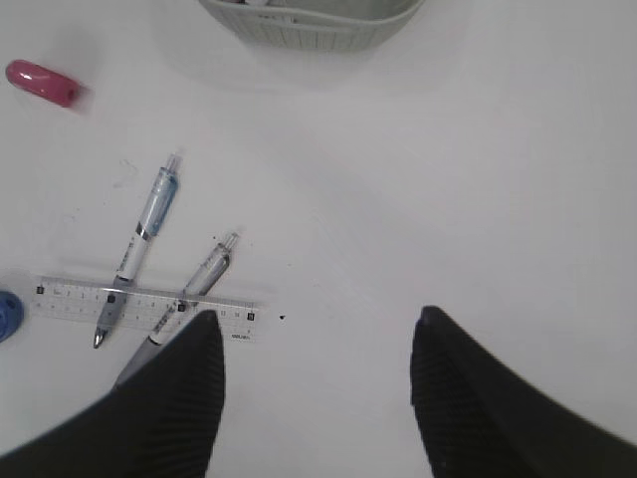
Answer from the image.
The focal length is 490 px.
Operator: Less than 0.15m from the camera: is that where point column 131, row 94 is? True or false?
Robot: False
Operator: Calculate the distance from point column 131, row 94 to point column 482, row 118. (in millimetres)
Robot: 258mm
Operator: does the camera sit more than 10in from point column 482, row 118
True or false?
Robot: True
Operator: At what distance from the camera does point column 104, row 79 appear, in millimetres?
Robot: 360mm
